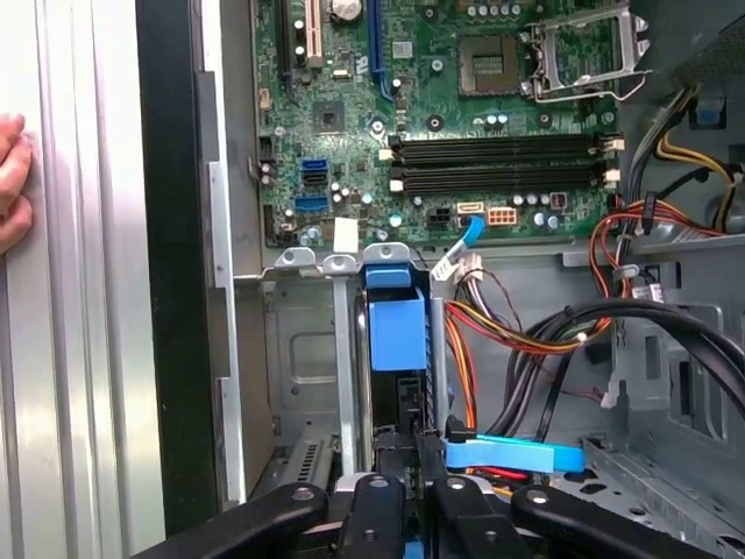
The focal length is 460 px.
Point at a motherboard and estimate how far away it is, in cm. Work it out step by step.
Position in the image: (402, 122)
Opposite edges: (260, 123), (615, 123)
Size in pixels = 615 - 260 = 355 px
True size ≈ 24.4 cm
Distance from the camera = focal length * true size / size in pixels = 460 * 24.4 / 355 = 31.6 cm
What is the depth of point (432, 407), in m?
0.18
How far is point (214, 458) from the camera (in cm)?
15.9
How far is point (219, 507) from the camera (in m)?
0.16
